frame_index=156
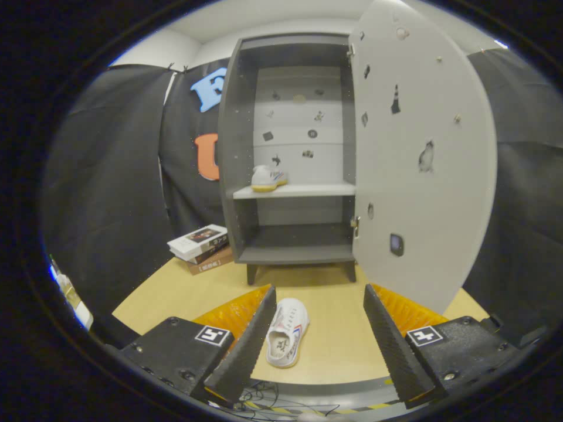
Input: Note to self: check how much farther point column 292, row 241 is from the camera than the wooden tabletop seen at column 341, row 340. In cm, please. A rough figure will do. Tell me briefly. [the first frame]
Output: Approximately 31 cm.
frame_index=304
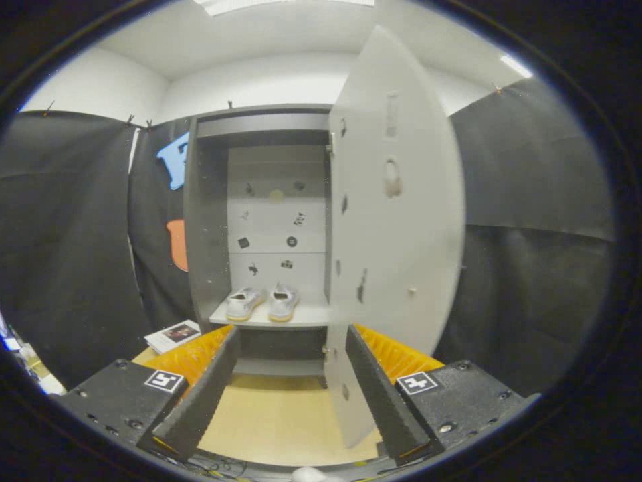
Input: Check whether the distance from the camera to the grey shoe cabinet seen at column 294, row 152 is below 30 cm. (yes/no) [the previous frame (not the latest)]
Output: no
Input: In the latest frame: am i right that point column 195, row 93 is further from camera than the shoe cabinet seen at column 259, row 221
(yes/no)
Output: yes
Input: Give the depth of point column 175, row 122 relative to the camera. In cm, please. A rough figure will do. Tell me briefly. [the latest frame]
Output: Around 82 cm.
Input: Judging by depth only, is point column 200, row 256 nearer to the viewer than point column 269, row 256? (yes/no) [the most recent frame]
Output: yes
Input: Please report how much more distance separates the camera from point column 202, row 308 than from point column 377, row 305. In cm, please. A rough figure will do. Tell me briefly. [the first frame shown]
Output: by 37 cm
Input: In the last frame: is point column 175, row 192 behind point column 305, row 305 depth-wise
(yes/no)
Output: yes
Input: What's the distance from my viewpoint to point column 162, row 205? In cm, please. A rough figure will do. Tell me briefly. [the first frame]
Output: 100 cm, roughly.
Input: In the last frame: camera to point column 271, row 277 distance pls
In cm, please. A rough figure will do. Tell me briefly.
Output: Maybe 76 cm.
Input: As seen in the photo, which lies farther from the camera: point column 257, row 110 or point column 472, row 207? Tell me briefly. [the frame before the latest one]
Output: Point column 257, row 110 is the more distant one.
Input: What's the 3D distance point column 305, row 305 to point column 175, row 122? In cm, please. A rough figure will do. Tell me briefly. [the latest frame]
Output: Estimated: 127 cm.
